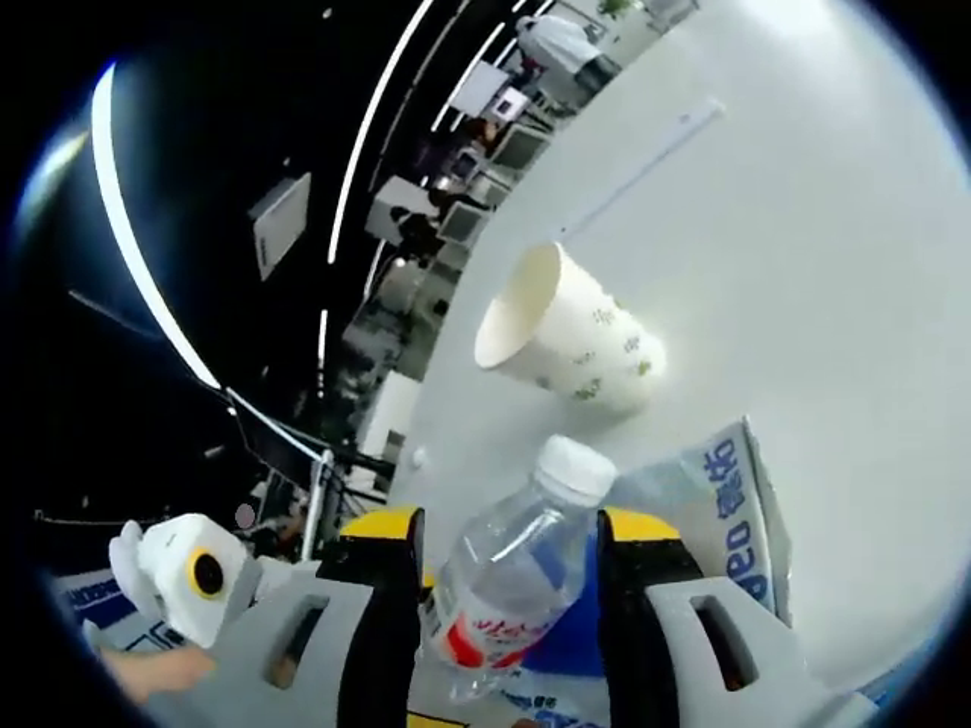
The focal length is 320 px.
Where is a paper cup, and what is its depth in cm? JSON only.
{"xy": [569, 349], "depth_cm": 12.2}
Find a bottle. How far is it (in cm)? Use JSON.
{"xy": [524, 569], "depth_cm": 10.4}
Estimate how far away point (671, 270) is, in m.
0.172
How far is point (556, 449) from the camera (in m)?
0.118
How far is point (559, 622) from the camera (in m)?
0.101
